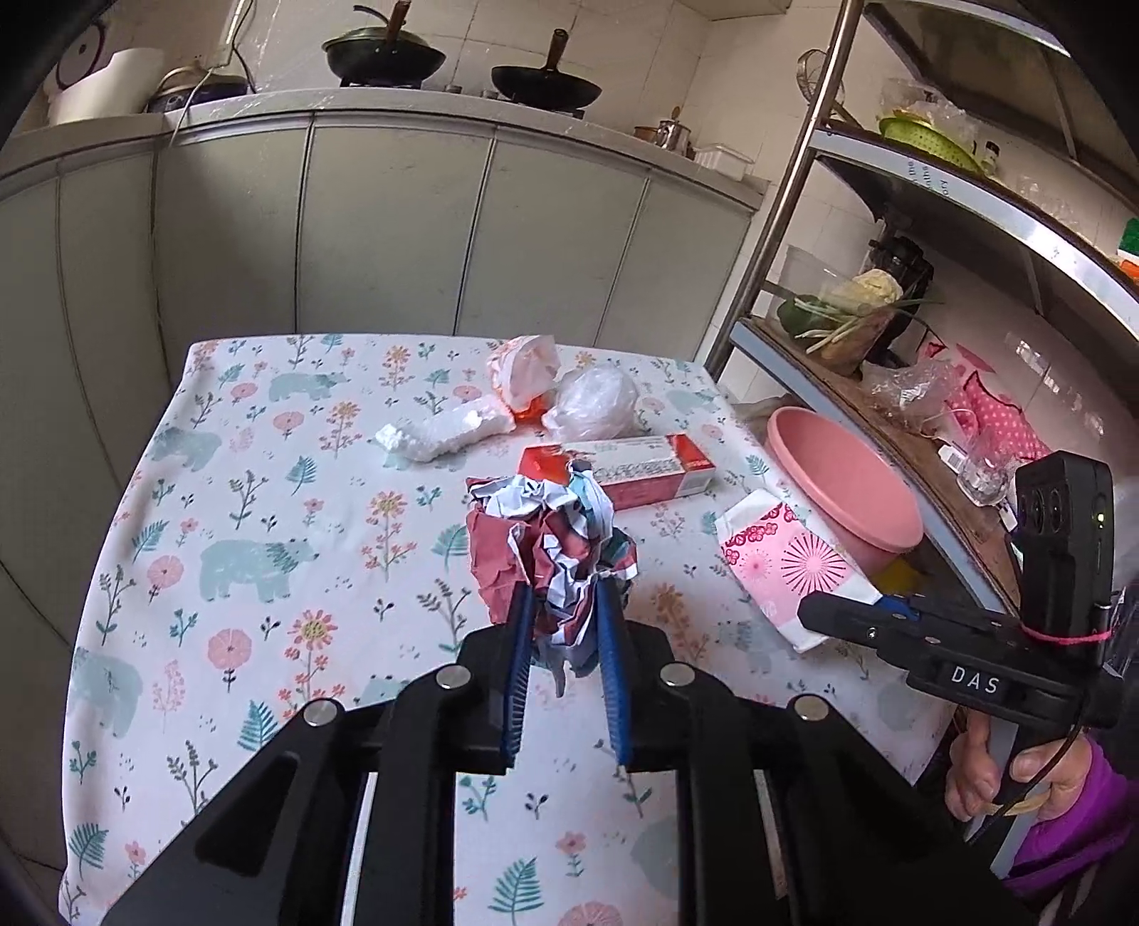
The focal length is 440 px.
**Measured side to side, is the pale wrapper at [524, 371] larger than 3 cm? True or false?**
True

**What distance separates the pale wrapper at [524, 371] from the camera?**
273 mm

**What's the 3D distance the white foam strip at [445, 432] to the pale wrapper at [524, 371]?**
63 mm

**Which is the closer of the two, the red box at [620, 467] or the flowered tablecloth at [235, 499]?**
The flowered tablecloth

